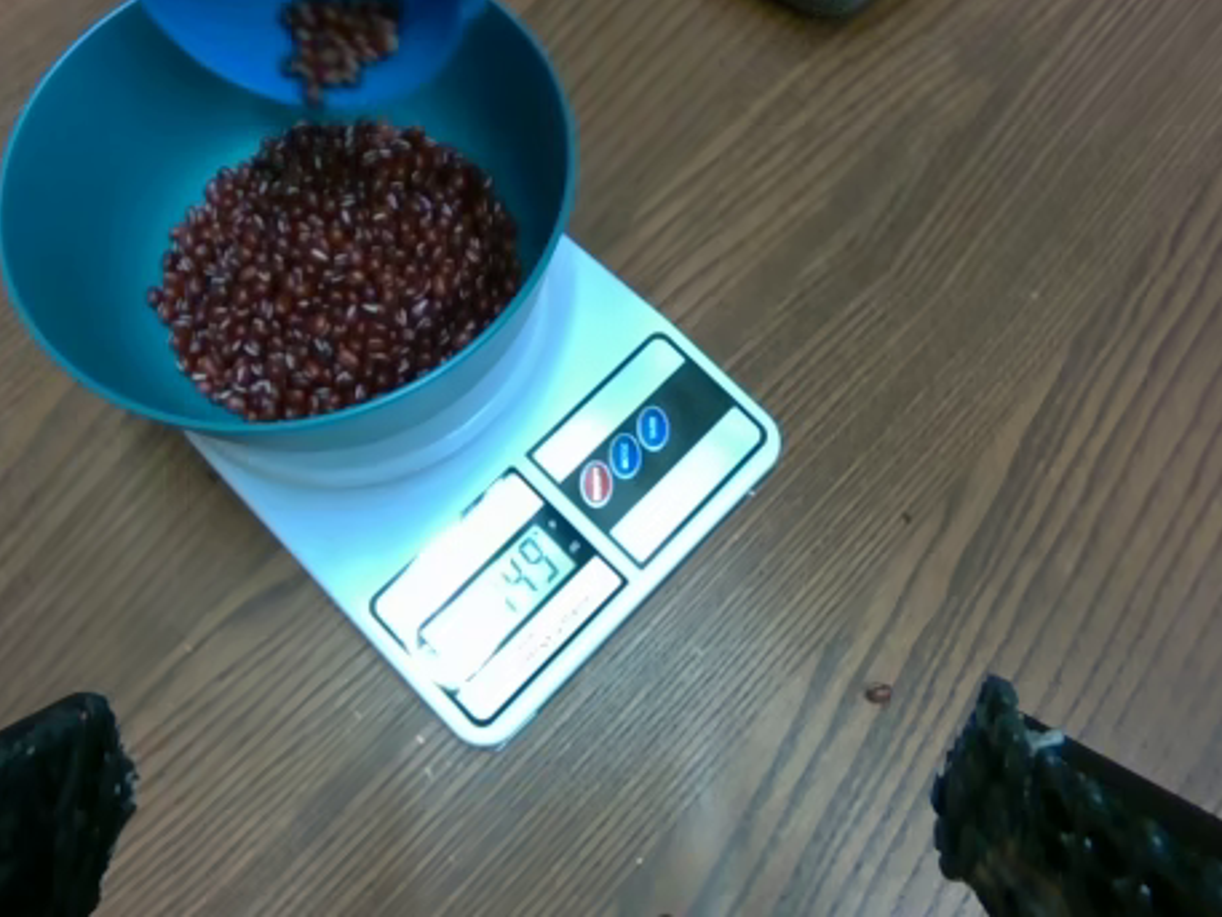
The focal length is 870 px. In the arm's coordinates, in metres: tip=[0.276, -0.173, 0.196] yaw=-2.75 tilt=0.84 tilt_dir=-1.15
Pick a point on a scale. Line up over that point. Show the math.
Scale: pixel (490, 530)
Where the gripper would land: (570, 775)
Gap right in the picture ≈ -0.027 m
Gap up in the picture ≈ 0.076 m
Picture right, in the arm's axes = (cos(yaw), sin(yaw)) = (cos(-2.75), sin(-2.75)) = (-0.924, -0.382)
Picture up, in the arm's axes = (-sin(yaw), cos(yaw)) = (0.382, -0.924)
Move = gap right × picture right + gap up × picture up = -0.027 × (-0.924, -0.382) + 0.076 × (0.382, -0.924) = (0.054, -0.060) m
Goal = tip + move = (0.276, -0.173) + (0.054, -0.060) = (0.330, -0.233) m
Distance to move = √(0.054² + (-0.060)²) = 0.081 m
Lined up to begin with (within 0.02 m)? 0.081 ≥ 0.02, so no
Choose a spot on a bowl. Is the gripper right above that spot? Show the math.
Bowl: pixel (135, 124)
Where the gripper would land: (570, 775)
Gap right in the picture ≈ -0.145 m
Gap up in the picture ≈ 0.201 m
Picture right, in the arm's axes = (cos(yaw), sin(yaw)) = (cos(-2.75), sin(-2.75)) = (-0.924, -0.382)
Picture up, in the arm's axes = (-sin(yaw), cos(yaw)) = (0.382, -0.924)
Move = gap right × picture right + gap up × picture up = -0.145 × (-0.924, -0.382) + 0.201 × (0.382, -0.924) = (0.211, -0.130) m
Goal = tip + move = (0.276, -0.173) + (0.211, -0.130) = (0.487, -0.303) m
Distance to move = √(0.211² + (-0.130)²) = 0.248 m
Lined up (within 0.02 m)? 0.248 ≥ 0.02, so no
